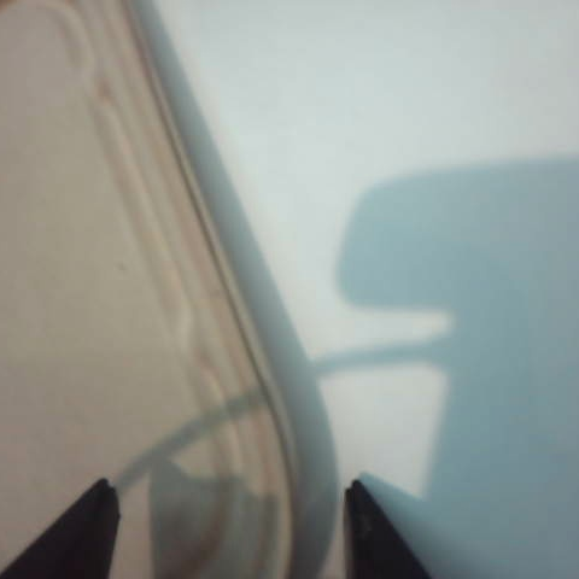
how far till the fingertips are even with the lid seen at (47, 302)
Around 6.2 centimetres forward.
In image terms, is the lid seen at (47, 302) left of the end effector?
Yes.
